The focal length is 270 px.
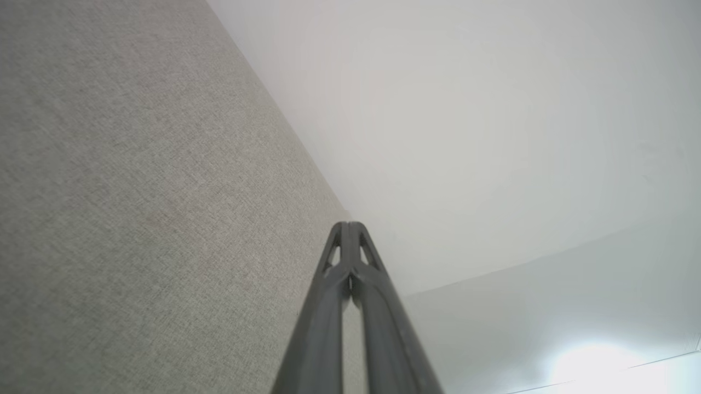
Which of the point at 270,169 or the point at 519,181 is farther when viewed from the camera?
the point at 519,181

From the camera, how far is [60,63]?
15.7 centimetres

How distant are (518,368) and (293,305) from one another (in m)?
1.27

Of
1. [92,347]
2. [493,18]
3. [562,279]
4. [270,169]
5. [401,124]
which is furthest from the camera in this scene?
[562,279]

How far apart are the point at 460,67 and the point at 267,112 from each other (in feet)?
1.27

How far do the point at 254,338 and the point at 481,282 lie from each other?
2.667ft

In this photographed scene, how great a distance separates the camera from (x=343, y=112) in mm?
596

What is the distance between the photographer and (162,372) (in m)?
0.14

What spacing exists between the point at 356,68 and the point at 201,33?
11.96 inches

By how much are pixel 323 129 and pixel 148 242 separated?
1.609ft

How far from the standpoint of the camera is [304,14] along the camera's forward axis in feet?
1.66

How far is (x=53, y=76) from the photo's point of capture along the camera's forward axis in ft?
0.49

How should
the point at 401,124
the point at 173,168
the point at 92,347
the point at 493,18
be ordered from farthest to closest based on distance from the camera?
the point at 401,124 → the point at 493,18 → the point at 173,168 → the point at 92,347

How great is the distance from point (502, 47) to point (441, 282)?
0.66m

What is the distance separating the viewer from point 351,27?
0.51m

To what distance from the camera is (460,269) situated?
0.81m

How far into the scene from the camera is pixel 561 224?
0.69 metres

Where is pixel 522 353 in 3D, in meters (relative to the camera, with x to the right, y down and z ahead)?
(0.659, 0.636, 1.001)

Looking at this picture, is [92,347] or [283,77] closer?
[92,347]

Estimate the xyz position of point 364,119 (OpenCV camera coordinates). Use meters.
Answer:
(0.035, -0.149, 0.601)

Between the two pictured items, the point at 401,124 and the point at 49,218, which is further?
the point at 401,124

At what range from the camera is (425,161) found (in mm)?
642

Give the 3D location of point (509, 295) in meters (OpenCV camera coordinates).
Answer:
(0.511, 0.347, 0.849)
